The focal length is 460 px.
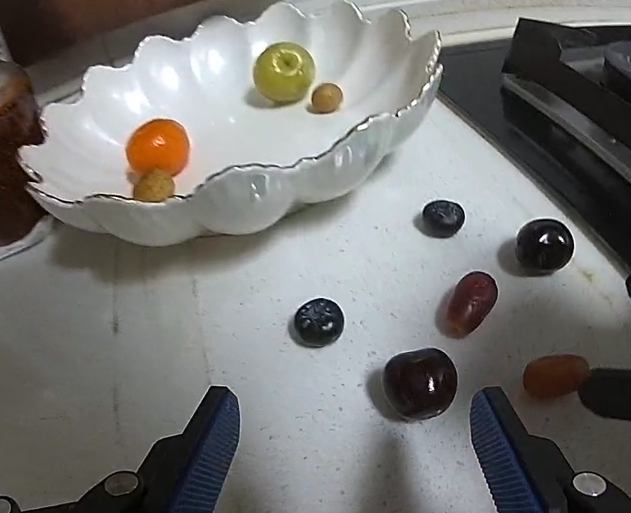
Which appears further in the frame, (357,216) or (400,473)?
(357,216)

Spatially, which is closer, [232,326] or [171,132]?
[232,326]

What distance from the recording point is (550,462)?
0.077 meters

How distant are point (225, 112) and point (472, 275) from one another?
0.823 feet

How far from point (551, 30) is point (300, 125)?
20.6 centimetres

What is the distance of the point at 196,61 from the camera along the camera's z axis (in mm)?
378

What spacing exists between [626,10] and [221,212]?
0.625m

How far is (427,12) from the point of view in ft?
1.392

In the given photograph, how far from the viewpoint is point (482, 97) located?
12.97 inches

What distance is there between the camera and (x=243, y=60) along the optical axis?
0.385m

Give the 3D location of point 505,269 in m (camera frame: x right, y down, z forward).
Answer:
(0.093, 0.006, 0.214)

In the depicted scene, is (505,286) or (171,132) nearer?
(505,286)

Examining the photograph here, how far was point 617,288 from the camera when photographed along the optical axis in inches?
7.56

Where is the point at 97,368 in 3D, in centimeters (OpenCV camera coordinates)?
(-11.2, 5.6, 21.2)

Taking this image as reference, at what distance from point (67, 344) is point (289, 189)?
15.0cm

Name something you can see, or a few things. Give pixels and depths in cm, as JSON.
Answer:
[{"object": "white scalloped bowl", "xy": [239, 210], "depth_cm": 20.1}, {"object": "dark cherry", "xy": [421, 382], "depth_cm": 15.9}, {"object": "green apple", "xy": [283, 70], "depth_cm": 32.2}]

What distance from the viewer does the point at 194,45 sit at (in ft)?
1.236

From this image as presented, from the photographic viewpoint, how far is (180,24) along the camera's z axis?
15.06 inches
